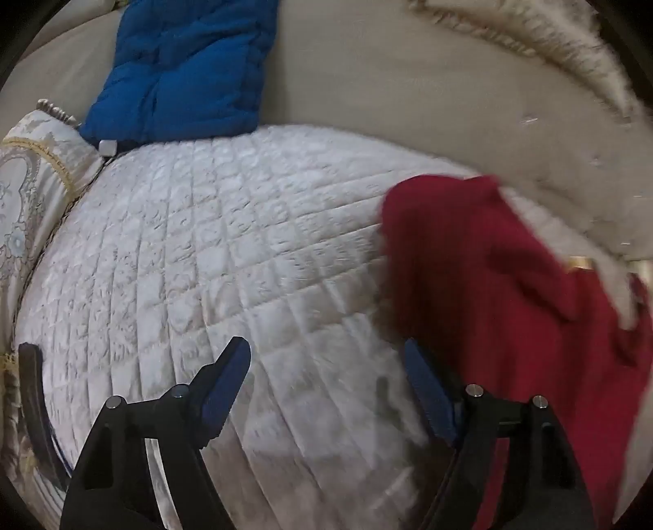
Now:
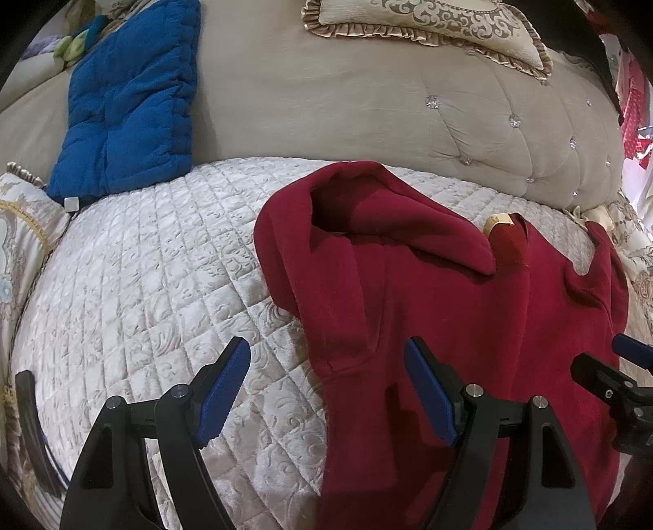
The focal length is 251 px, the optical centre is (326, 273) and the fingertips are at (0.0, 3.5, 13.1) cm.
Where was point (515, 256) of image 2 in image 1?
[590, 305]
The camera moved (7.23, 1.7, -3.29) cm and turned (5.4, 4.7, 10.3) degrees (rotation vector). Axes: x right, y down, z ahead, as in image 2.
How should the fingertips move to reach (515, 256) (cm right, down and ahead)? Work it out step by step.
Same point in image 1: (590, 305)
Lens distortion: too large to triangulate
Depth ≈ 19.7 cm
Right of the camera ≈ 18.7 cm
Down from the camera ≈ -1.7 cm
Offset = (right, down, depth) - fingertips = (18.7, -1.7, 19.7) - (0.0, 3.5, 13.1) = (18.7, -5.2, 6.6) cm
Between the fingers? no
